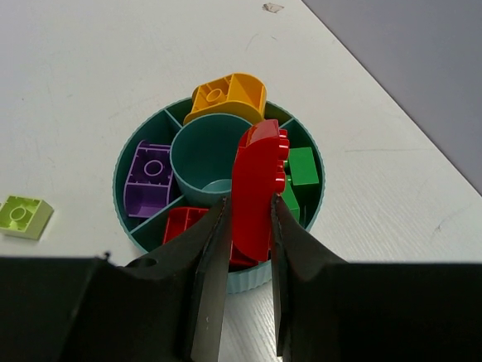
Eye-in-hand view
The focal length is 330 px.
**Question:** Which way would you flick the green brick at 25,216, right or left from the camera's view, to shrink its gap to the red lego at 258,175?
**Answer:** right

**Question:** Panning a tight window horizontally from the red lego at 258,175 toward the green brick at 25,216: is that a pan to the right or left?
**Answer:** left

